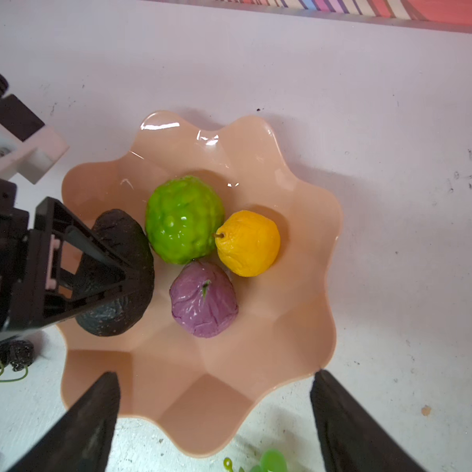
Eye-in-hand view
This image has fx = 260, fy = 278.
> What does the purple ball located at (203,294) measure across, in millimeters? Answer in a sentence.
A gripper closing on the purple ball located at (203,294) needs an opening of about 54 millimeters.
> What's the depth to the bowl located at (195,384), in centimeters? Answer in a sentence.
Seen from the camera, the bowl located at (195,384) lies at a depth of 21.0 centimeters.
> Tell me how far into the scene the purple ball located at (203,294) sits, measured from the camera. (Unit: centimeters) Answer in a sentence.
The range from the camera to the purple ball located at (203,294) is 19.9 centimeters.
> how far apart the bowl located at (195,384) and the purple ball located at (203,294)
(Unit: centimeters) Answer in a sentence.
The Euclidean distance from the bowl located at (195,384) to the purple ball located at (203,294) measures 7.1 centimeters.
